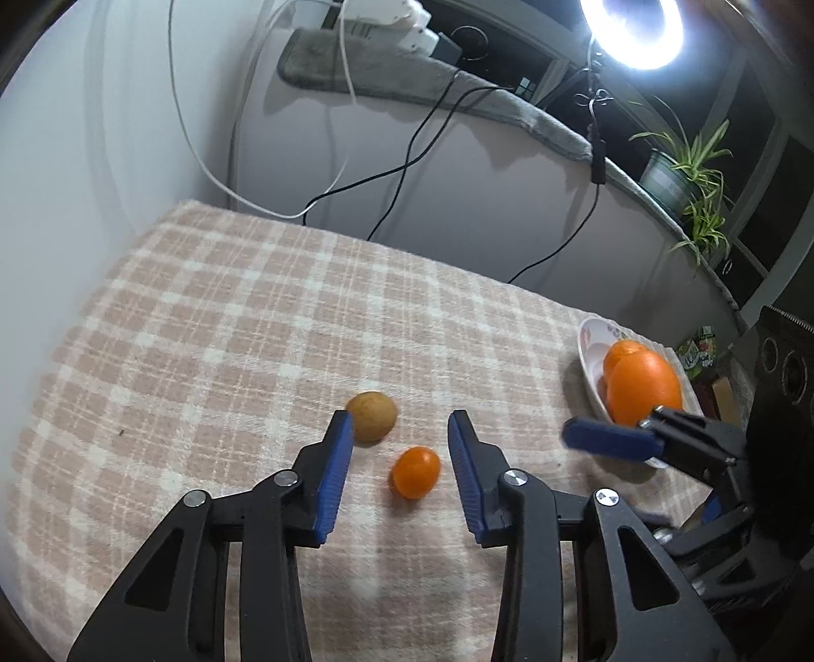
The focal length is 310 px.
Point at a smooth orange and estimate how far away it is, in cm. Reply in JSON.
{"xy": [413, 474], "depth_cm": 14.3}
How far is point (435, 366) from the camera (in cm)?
21.7
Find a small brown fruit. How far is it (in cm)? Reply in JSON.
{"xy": [374, 412], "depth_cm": 15.3}
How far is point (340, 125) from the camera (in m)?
0.325
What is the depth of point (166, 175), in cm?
20.3
